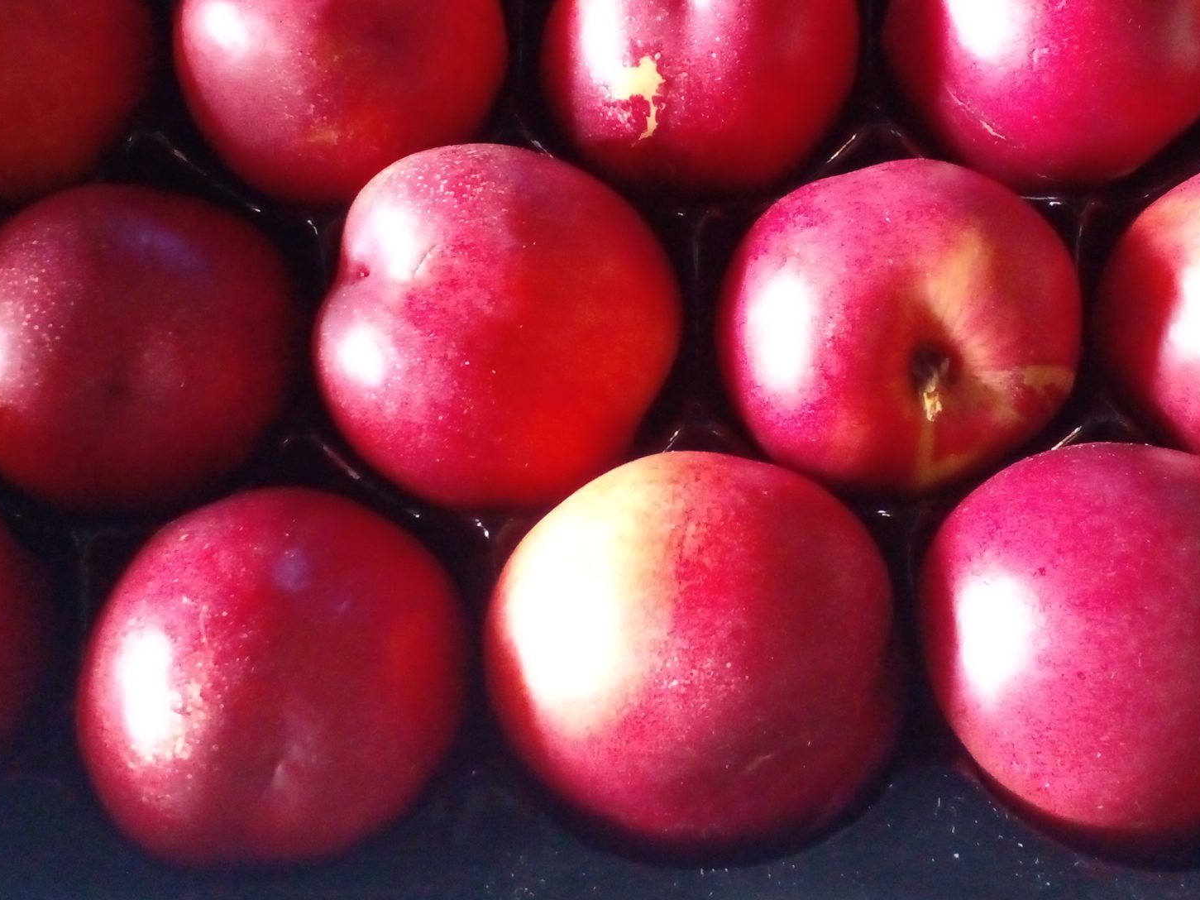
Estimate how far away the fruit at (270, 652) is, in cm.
29.8
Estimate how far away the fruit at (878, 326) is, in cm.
32.6
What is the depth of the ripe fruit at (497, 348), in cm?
32.7
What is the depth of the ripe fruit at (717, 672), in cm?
29.1
